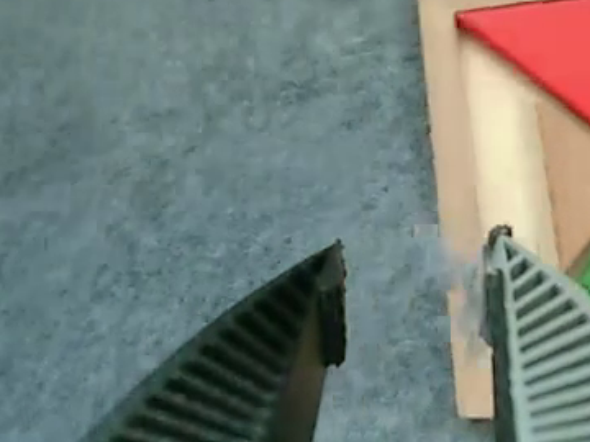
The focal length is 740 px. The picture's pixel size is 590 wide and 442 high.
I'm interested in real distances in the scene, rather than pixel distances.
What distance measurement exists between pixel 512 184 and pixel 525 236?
0.048 feet

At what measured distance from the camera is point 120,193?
0.793ft

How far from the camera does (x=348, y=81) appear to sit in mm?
217

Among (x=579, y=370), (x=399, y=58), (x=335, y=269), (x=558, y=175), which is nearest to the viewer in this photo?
(x=579, y=370)

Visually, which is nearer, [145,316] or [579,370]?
[579,370]

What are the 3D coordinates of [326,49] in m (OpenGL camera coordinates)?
(0.009, 0.052, -0.220)

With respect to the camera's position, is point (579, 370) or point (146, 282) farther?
point (146, 282)

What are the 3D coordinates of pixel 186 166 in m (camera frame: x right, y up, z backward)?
(-0.033, 0.017, -0.234)

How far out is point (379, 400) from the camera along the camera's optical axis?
0.208m

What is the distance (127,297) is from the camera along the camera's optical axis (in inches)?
9.38

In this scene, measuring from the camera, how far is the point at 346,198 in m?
0.215

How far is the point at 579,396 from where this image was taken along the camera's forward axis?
0.089 meters

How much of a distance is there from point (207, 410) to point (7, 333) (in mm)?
177

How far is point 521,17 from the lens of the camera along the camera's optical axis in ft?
0.626

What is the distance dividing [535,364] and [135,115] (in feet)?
0.575

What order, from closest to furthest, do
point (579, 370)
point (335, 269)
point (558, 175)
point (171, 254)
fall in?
point (579, 370) < point (335, 269) < point (558, 175) < point (171, 254)

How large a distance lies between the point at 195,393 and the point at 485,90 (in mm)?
134

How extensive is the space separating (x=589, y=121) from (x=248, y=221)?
0.336ft

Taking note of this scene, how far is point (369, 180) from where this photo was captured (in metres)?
0.213

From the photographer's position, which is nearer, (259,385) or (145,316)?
(259,385)

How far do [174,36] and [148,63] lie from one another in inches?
0.47

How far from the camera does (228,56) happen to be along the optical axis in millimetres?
232

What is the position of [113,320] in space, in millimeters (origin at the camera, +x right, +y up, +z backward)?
(-55, -30, -239)
